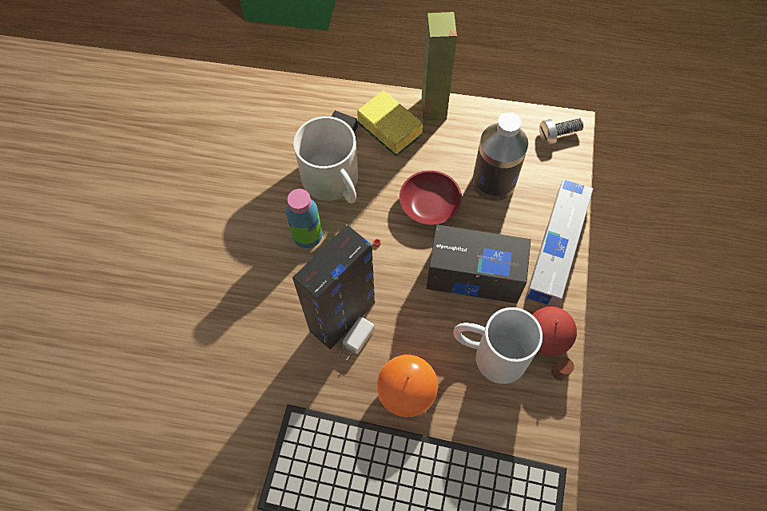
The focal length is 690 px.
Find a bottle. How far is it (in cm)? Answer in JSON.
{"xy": [304, 219], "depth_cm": 92.0}
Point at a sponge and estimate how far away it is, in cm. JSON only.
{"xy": [390, 123], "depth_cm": 104.4}
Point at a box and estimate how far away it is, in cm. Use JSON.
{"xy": [478, 263], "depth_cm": 89.7}
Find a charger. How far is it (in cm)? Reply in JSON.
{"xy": [357, 336], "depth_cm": 91.4}
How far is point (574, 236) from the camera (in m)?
0.957
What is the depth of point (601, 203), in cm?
205.1
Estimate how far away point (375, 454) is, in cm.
85.2
